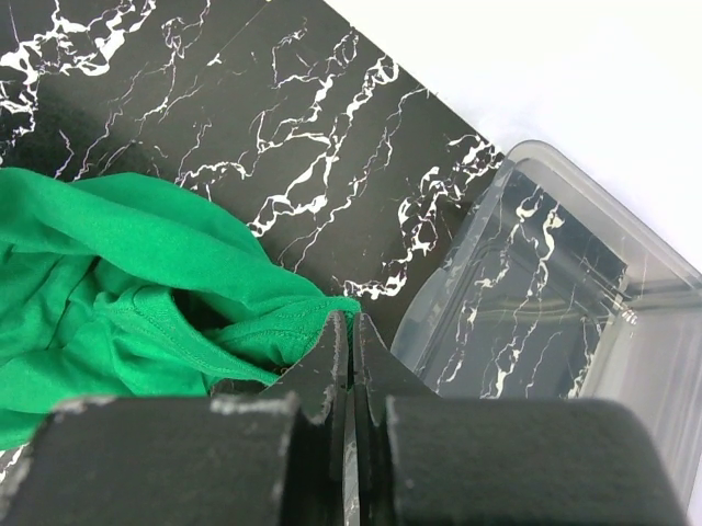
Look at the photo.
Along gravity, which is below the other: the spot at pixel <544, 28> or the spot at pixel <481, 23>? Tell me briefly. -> The one that's lower is the spot at pixel <481, 23>.
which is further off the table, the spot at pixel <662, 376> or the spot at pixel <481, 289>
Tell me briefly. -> The one that's higher is the spot at pixel <662, 376>.
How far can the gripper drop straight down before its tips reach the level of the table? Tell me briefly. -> To bring its tips level with the table, the hand must descend 23.5 centimetres.
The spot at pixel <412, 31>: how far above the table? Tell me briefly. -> The spot at pixel <412, 31> is 4.3 centimetres above the table.
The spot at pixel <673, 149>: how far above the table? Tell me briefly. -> The spot at pixel <673, 149> is 13.6 centimetres above the table.
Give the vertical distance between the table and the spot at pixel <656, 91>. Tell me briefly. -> Measured up from the table, the spot at pixel <656, 91> is at 16.0 centimetres.
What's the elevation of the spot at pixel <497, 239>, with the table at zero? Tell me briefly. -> The spot at pixel <497, 239> is 0.0 centimetres above the table.
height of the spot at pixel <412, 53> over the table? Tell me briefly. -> Relative to the table, the height of the spot at pixel <412, 53> is 2.2 centimetres.
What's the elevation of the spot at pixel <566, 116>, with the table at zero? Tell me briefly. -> The spot at pixel <566, 116> is 8.7 centimetres above the table.
